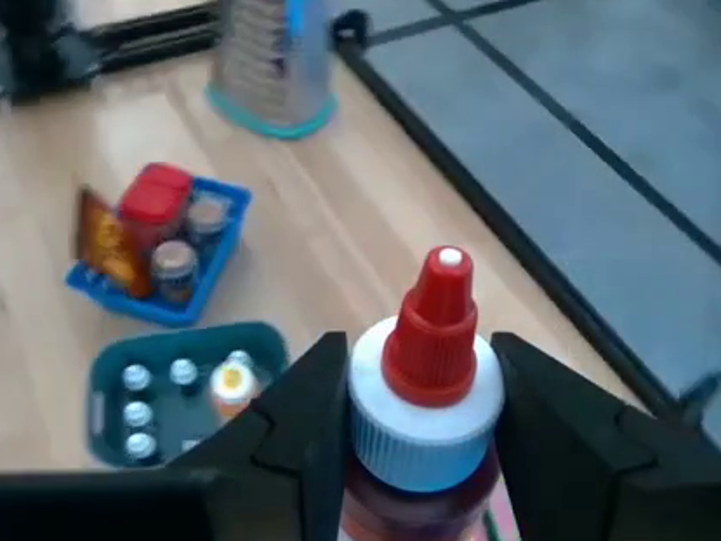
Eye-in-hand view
**Estimate depth: the point at (473, 446).**
About 0.3 ft.

**More than 0.5 ft between the camera and the point at (245, 421)?**
No.

**How far does the camera sit from the point at (464, 51)?**
About 7.7 ft.

**Quick one: how much further out is the point at (711, 26) than the point at (421, 56)?**
About 1.2 ft.

**Give me the depth of the point at (438, 49).**
About 7.6 ft.

**please estimate depth for the point at (496, 72)**
About 7.5 ft.

